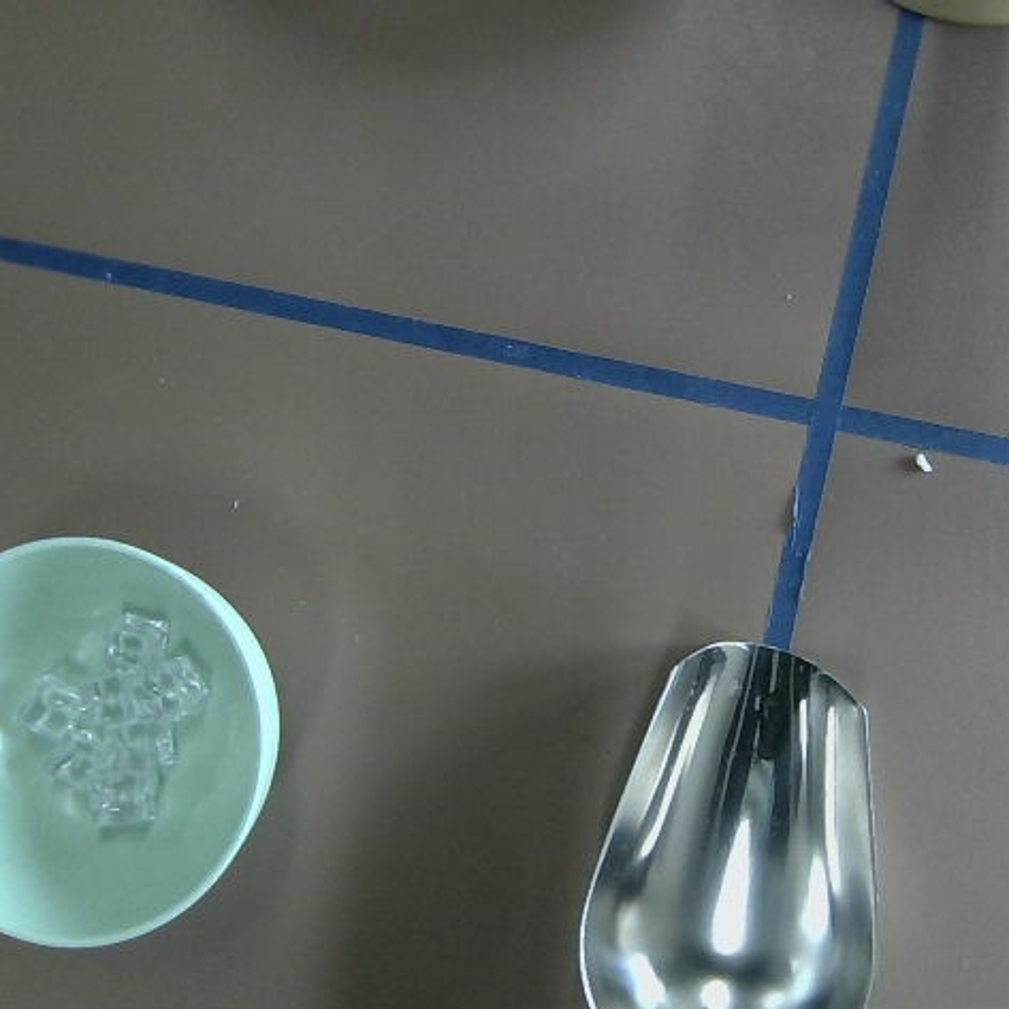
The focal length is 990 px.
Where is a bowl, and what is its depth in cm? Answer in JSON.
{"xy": [54, 879], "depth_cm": 35.6}
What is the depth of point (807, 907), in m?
0.335
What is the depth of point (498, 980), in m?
0.369
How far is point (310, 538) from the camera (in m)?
0.384
